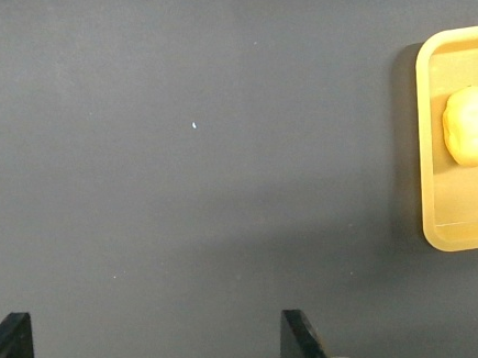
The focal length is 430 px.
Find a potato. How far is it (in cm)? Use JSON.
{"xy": [474, 125], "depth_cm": 46.9}
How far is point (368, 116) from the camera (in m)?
0.517
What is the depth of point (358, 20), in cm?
49.8
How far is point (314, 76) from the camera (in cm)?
50.8
